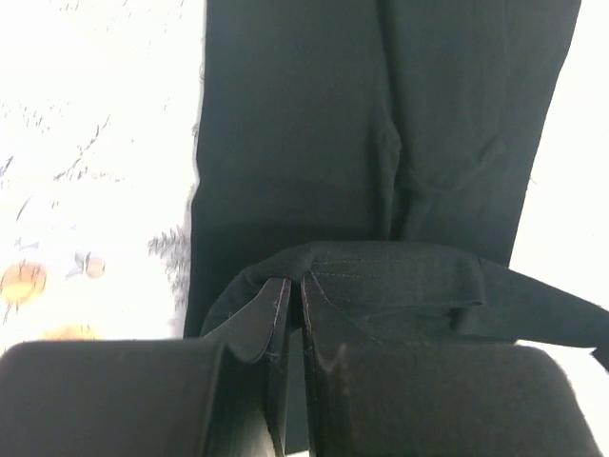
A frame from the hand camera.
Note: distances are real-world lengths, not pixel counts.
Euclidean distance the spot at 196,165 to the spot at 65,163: 57 millimetres
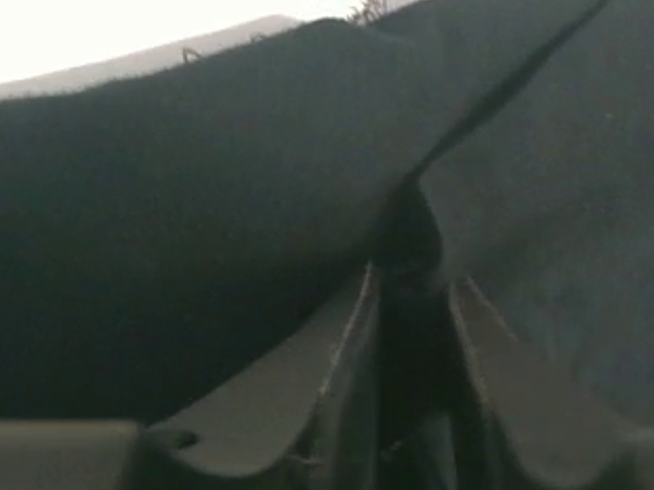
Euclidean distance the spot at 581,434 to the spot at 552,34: 113 millimetres
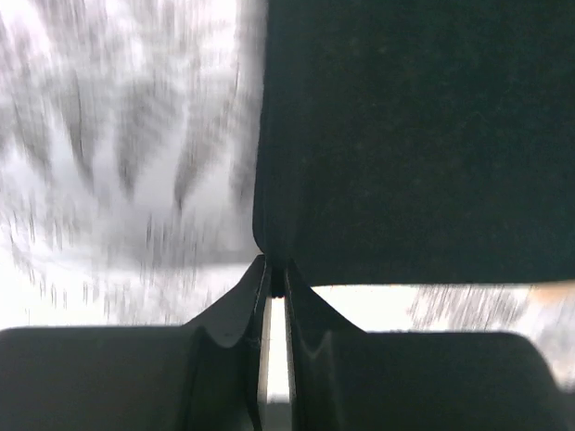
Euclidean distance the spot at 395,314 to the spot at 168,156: 141 millimetres
